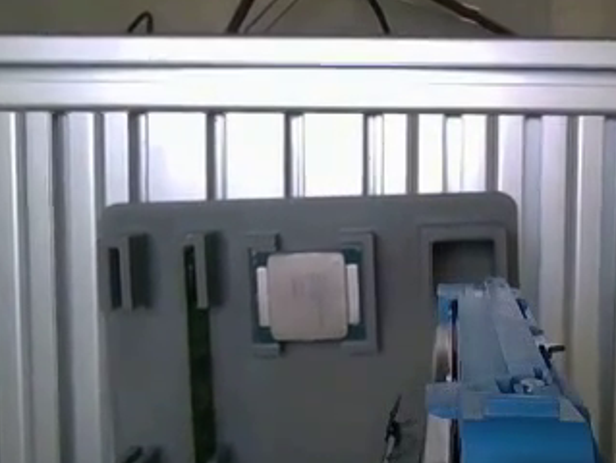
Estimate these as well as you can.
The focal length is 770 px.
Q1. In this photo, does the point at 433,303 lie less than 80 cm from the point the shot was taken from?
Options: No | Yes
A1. Yes

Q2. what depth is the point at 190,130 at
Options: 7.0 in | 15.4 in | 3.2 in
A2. 15.4 in

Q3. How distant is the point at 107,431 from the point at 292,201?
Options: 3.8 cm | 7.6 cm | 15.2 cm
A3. 15.2 cm

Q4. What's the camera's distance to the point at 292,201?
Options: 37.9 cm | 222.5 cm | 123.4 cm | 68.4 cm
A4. 37.9 cm

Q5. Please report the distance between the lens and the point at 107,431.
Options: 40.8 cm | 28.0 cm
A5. 40.8 cm

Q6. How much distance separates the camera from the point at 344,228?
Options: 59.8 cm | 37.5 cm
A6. 37.5 cm

